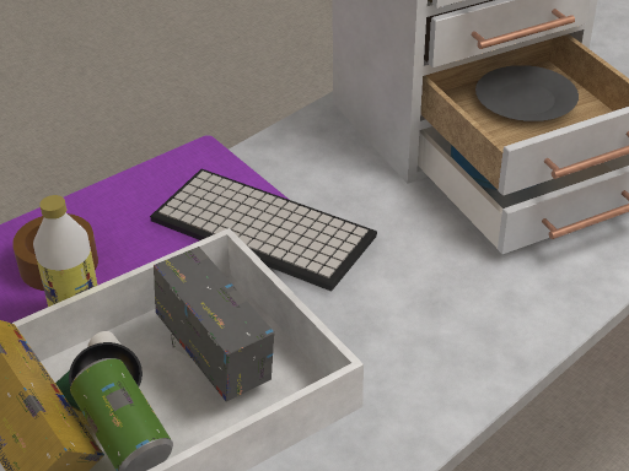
<question>How far would I have to move to get from the surface at (62, 427) to the box at (17, 407) in a straight line, in cm?</question>
<answer>About 5 cm.</answer>
<question>what's the real distance the surface at (552, 145) to the bottle at (63, 253)
I need it in cm.</question>
<answer>About 64 cm.</answer>
<question>What's the distance from my viewpoint to the can at (121, 417), in cm?</question>
<answer>About 114 cm.</answer>
<question>What is the depth value of the bottle at (63, 253), in cm?</question>
<answer>About 130 cm.</answer>
<question>Does the camera see the surface at (9, 455) at a greater distance than the surface at (457, 304)?</question>
<answer>No.</answer>
